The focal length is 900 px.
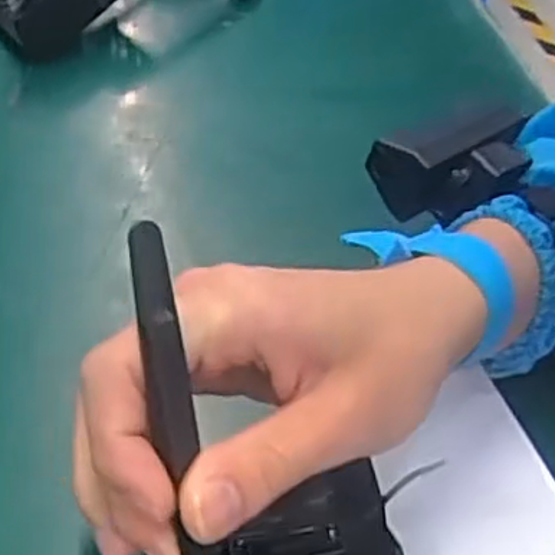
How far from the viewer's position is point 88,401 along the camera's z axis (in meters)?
0.249

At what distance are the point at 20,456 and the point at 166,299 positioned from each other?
131 millimetres

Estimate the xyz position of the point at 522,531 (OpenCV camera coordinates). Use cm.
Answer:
(9.1, 9.4, 34.4)

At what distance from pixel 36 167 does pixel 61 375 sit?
0.137 metres

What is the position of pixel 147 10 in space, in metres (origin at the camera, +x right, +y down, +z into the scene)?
(-0.090, -0.184, 0.610)

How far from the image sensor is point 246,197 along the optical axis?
46.7 centimetres

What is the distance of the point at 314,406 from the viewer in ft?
0.860

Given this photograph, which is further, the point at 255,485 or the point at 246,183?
the point at 246,183

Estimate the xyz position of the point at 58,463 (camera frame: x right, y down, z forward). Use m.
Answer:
(-0.083, 0.070, 0.341)

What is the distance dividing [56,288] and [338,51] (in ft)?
0.884

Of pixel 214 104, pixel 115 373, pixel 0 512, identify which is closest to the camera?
pixel 115 373

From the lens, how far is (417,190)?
14.82 inches

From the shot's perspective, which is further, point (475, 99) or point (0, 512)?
point (475, 99)

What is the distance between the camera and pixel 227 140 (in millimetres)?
501

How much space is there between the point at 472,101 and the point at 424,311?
0.905 ft

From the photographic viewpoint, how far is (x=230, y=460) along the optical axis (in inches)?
9.68

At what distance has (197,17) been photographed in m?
0.604

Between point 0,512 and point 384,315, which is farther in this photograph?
point 0,512

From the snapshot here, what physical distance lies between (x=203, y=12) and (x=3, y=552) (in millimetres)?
404

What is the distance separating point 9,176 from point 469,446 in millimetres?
261

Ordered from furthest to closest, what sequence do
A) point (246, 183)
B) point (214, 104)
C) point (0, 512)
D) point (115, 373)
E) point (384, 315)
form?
point (214, 104), point (246, 183), point (0, 512), point (384, 315), point (115, 373)

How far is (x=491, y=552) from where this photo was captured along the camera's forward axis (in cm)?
33.7

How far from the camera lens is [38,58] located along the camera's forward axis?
1.785ft
